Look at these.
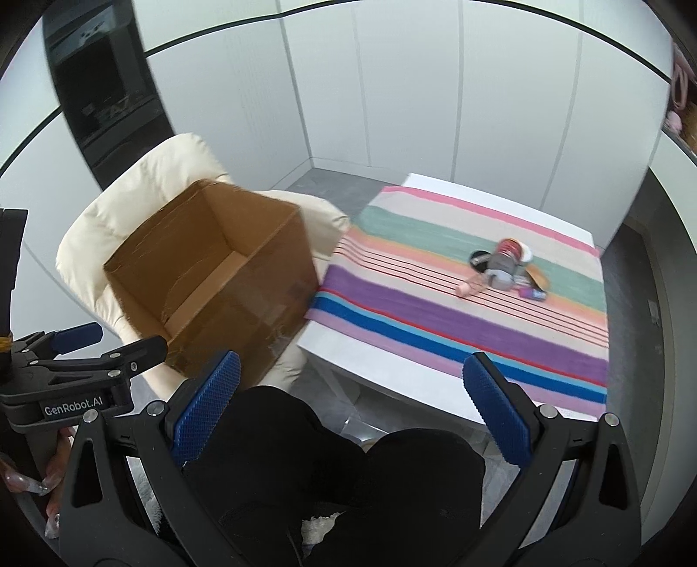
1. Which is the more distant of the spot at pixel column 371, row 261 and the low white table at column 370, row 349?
the spot at pixel column 371, row 261
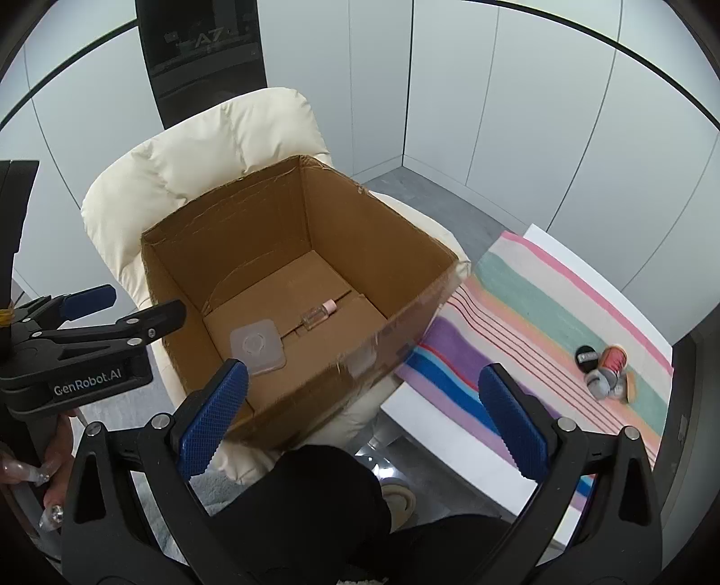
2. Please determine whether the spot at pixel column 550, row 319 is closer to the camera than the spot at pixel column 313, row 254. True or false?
true
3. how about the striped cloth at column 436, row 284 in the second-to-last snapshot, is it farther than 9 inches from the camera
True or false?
true
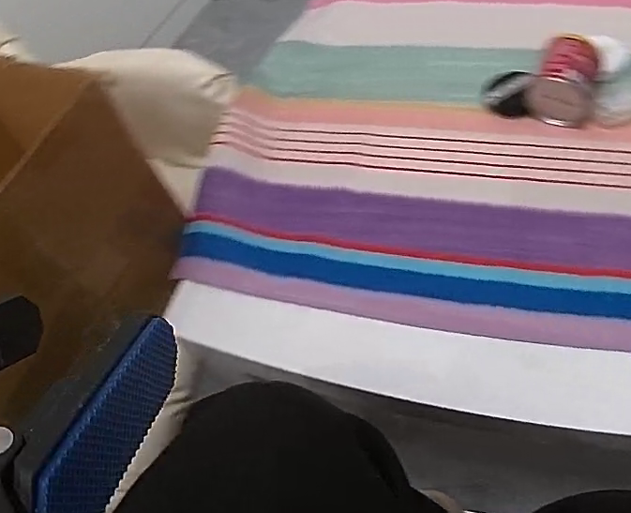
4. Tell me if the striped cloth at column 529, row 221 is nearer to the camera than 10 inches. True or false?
false
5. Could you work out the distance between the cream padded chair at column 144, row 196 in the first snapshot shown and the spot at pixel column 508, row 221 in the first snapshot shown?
34.8 inches
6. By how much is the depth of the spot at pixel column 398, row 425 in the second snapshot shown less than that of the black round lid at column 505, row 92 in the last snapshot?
5.6 inches
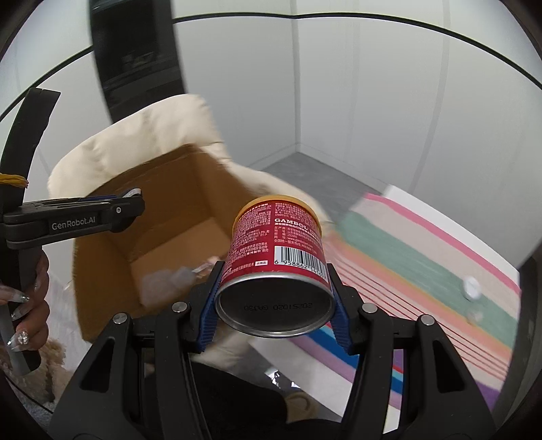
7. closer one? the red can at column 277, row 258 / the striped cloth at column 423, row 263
the red can
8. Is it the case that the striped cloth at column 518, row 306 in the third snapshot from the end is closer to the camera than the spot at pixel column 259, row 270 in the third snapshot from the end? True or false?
true
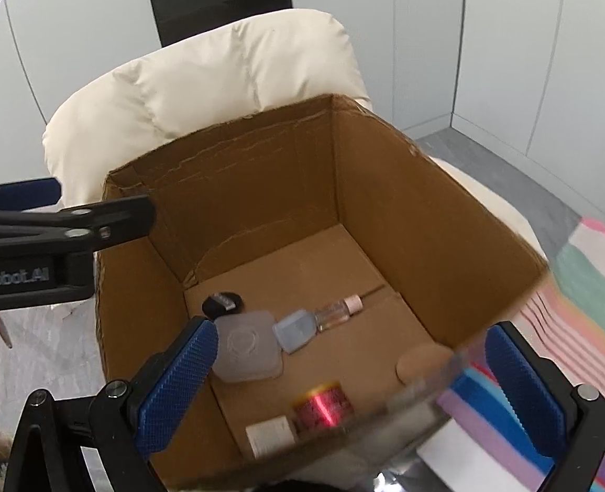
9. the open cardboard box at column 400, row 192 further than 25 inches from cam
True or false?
false
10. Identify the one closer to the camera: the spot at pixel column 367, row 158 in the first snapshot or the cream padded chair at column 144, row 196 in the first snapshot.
the cream padded chair at column 144, row 196 in the first snapshot
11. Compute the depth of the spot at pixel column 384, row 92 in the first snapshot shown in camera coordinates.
40.8 inches
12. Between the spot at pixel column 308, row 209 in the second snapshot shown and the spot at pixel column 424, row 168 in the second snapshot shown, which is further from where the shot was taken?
the spot at pixel column 424, row 168 in the second snapshot shown
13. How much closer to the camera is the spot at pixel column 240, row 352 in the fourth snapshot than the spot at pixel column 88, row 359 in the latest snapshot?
21.5 inches
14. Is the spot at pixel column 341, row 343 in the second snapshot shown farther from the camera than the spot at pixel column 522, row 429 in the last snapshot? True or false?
true
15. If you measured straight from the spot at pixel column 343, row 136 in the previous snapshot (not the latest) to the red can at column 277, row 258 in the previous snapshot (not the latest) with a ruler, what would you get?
51.0 inches
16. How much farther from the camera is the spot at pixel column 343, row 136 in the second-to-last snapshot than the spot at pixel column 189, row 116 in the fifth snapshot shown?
30.0 inches
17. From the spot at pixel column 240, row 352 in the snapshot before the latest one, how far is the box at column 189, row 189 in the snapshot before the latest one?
14.3 inches
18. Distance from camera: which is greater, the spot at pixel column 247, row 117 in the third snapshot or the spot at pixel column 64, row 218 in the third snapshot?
the spot at pixel column 247, row 117 in the third snapshot
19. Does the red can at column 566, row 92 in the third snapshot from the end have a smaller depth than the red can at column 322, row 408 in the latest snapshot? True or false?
false
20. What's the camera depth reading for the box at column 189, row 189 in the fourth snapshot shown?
17.8 inches
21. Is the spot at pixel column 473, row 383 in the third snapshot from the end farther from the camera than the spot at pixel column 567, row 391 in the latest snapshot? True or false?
true
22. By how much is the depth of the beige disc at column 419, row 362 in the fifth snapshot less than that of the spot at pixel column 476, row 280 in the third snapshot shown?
3.3 inches
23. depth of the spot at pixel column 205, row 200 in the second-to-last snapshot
19.3 inches
